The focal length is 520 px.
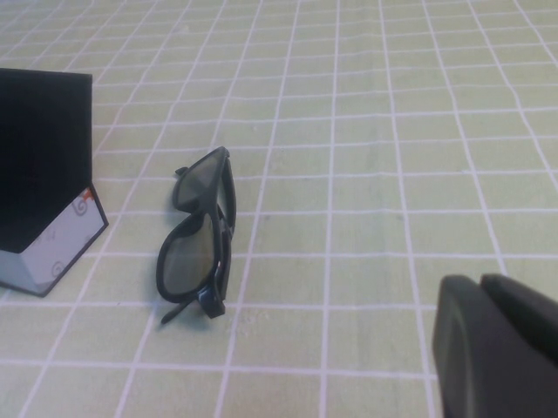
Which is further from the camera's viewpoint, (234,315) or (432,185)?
(432,185)

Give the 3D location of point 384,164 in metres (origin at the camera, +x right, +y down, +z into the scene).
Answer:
(0.081, -0.036, 0.377)

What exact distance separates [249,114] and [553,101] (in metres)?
0.242

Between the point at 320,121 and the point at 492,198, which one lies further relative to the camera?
the point at 320,121

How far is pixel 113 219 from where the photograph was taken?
359 millimetres

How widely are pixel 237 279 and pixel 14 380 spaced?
12.6 centimetres

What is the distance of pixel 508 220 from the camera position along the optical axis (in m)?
0.321

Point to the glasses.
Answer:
(199, 236)

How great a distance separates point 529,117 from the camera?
0.402 metres

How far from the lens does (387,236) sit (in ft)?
1.053

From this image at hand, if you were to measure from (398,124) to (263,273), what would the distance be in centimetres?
18.3

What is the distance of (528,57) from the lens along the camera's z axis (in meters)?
0.474

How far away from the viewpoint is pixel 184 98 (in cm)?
48.3

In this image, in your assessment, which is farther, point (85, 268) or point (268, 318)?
point (85, 268)

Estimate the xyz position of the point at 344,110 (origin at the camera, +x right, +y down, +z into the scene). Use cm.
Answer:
(6.1, -8.8, 43.9)

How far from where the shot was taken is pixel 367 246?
1.040 feet

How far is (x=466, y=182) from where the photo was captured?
0.352 meters

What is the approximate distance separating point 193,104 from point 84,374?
0.274 m
